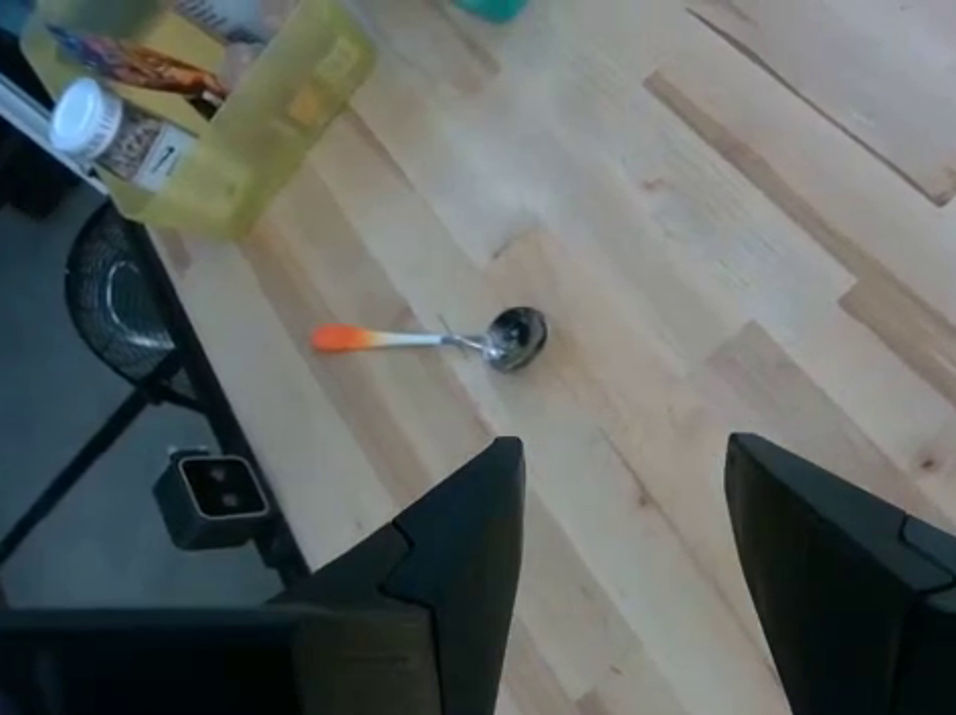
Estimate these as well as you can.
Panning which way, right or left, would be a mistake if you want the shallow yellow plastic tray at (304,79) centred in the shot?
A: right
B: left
A: right
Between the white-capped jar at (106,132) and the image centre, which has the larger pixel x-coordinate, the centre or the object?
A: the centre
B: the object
A: the centre
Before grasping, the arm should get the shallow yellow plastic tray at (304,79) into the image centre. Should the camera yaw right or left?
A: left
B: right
A: left
